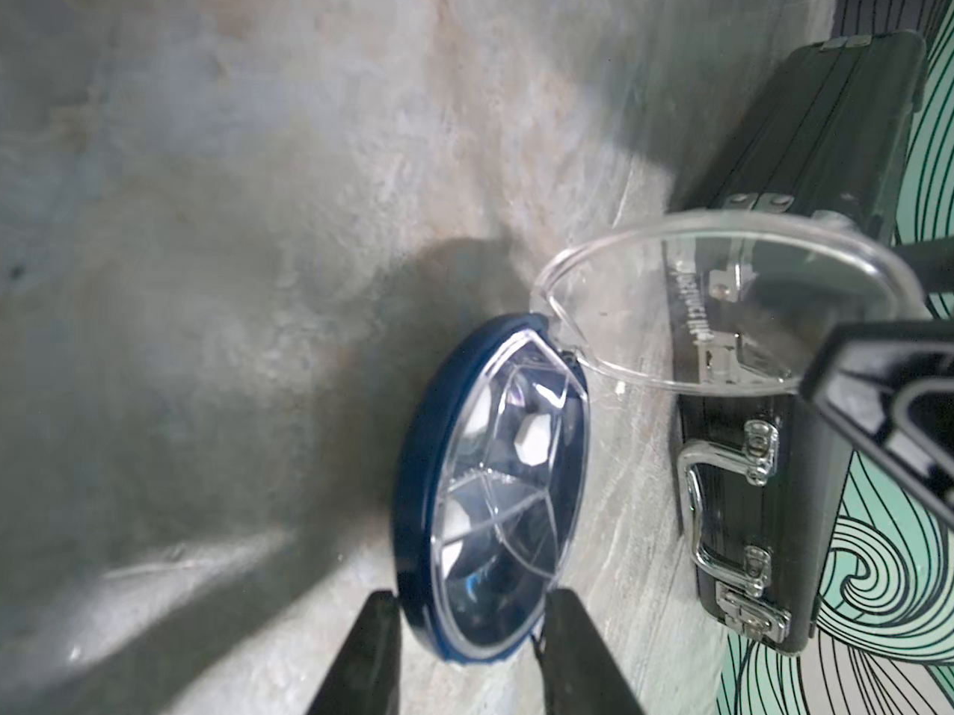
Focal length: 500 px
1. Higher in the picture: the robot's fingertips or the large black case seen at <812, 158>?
the large black case seen at <812, 158>
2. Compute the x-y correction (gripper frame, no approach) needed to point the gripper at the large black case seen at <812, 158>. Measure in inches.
right: 5.6in; up: 2.0in
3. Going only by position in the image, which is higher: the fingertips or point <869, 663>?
the fingertips
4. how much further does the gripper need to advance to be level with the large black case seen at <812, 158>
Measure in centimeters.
15.2cm
